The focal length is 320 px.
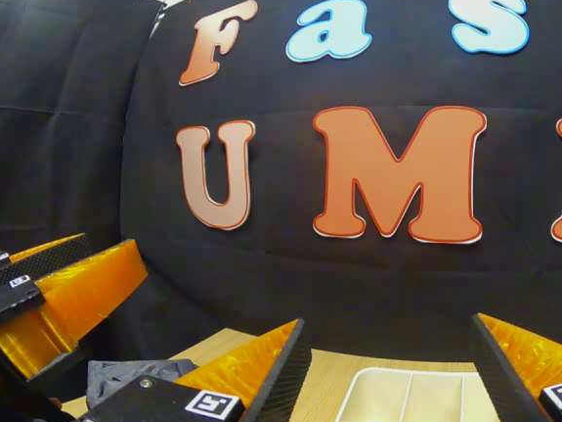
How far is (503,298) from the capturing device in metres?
0.53

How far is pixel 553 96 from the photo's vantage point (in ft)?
1.32

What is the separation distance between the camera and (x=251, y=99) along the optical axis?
2.479ft

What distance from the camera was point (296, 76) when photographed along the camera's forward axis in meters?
0.69

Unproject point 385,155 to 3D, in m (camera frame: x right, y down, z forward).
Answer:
(0.207, -0.128, 0.594)

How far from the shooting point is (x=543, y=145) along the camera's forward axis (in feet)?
1.42

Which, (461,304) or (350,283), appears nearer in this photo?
(461,304)

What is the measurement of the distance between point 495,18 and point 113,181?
129.4 cm

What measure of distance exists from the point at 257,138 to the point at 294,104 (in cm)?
13.0

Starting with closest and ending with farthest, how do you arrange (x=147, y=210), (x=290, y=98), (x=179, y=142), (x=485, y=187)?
1. (x=485, y=187)
2. (x=290, y=98)
3. (x=179, y=142)
4. (x=147, y=210)

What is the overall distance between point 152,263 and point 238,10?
97.3 cm

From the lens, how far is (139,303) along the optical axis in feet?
3.15

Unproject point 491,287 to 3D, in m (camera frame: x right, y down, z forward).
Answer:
(0.431, 0.197, 0.538)

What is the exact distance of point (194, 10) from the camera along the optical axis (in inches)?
33.91

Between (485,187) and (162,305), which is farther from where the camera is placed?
(162,305)

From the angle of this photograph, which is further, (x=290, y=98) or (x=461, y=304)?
(x=290, y=98)

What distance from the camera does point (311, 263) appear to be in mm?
740

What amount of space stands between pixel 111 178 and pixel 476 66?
1193 millimetres

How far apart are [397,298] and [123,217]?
99.8 centimetres

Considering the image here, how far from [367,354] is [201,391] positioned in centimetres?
78.0

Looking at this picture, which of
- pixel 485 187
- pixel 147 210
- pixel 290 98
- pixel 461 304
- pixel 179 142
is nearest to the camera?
pixel 485 187

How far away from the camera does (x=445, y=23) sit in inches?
19.48

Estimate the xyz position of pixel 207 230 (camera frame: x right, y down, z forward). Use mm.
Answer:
(-214, 64, 887)
